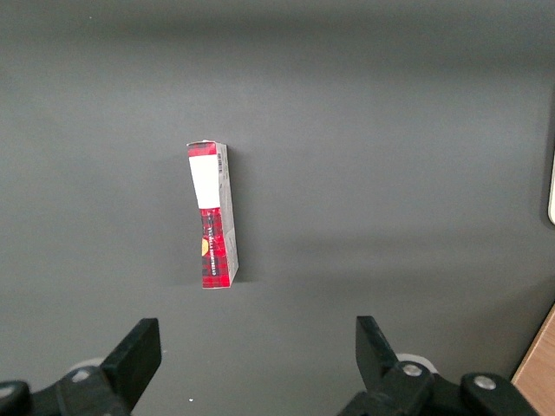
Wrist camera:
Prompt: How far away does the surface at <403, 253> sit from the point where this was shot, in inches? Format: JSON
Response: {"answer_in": 21.6}

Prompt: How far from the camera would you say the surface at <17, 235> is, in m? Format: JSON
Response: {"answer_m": 0.542}

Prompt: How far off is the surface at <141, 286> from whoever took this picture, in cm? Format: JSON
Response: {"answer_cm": 55.9}

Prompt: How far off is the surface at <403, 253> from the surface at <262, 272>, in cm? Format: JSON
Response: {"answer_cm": 23.3}

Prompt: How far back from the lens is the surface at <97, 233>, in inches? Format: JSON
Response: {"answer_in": 21.3}

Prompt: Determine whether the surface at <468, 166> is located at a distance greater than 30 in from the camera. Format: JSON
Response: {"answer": false}

